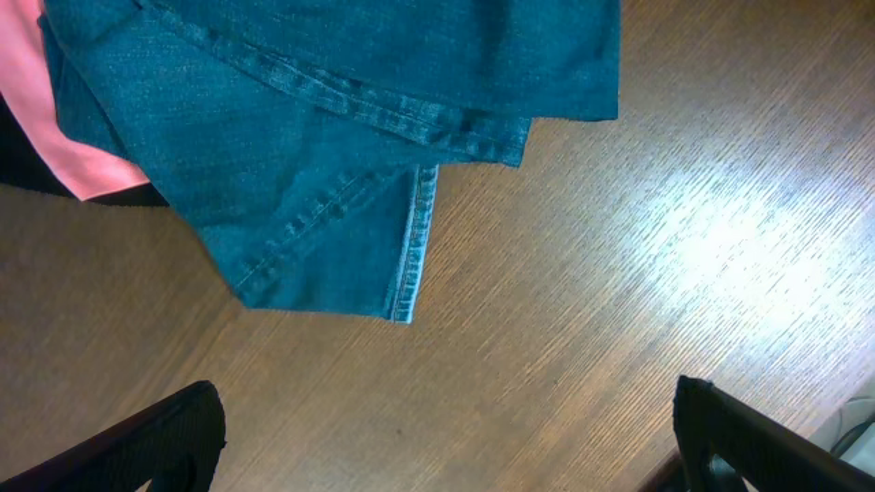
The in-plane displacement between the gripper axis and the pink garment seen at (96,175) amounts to 7 in left and 0 in up.
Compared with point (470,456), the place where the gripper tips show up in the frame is higher.
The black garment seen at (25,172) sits 11 in from the gripper's fingertips.
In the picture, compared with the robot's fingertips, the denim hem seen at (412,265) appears higher.
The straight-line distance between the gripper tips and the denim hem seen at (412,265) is 8 in.
